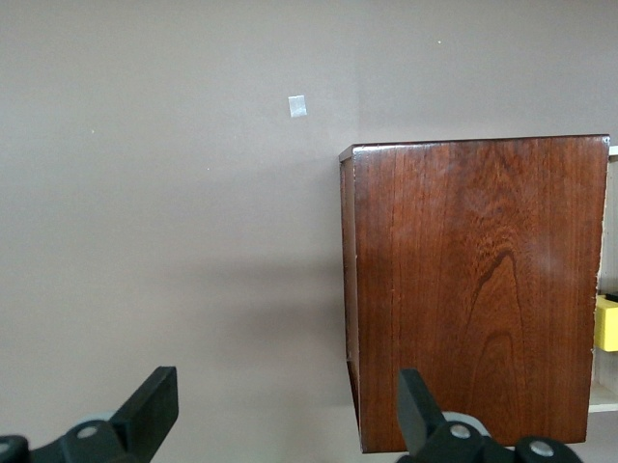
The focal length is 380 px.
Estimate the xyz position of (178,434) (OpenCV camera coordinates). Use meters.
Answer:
(-0.235, 0.349, 0.651)

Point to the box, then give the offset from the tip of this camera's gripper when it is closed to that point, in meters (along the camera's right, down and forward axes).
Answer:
(473,289), offset (0.180, -0.005, 0.228)

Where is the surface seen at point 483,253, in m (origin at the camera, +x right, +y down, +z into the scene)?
(0.177, 0.018, 0.386)

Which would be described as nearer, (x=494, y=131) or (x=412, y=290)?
(x=412, y=290)

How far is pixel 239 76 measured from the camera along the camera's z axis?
0.555 meters

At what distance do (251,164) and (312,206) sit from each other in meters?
0.114

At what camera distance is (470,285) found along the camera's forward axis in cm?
39.1

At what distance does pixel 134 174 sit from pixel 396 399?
0.491 m

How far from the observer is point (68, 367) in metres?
0.631

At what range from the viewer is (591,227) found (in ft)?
1.253

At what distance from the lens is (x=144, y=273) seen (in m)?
0.605

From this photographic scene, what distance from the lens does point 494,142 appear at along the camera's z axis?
0.369 metres

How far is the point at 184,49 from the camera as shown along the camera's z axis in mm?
548

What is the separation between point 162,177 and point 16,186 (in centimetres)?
23.1

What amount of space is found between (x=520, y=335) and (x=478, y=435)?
0.355 meters

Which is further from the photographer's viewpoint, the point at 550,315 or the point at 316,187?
the point at 316,187

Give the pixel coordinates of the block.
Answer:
[606,323]

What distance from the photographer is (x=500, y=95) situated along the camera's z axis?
1.839 feet

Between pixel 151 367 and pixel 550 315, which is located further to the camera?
pixel 151 367
